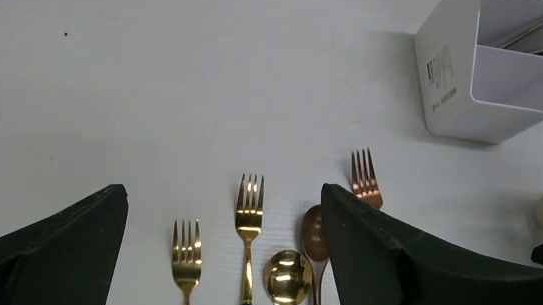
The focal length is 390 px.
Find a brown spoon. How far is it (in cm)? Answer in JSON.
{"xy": [311, 234], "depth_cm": 34.0}
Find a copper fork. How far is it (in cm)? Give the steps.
Pixel: (365, 186)
Edge pixels: (352, 183), (376, 177)
Size in the image = √((376 − 352)² + (183 − 177)²) = 25 px
True size ≈ 2.5 cm
Depth = focal length × true size / size in the image = 390 × 2.5 / 25 = 39.0 cm
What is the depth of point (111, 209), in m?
0.133
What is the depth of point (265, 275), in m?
0.332
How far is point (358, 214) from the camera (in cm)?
10.7
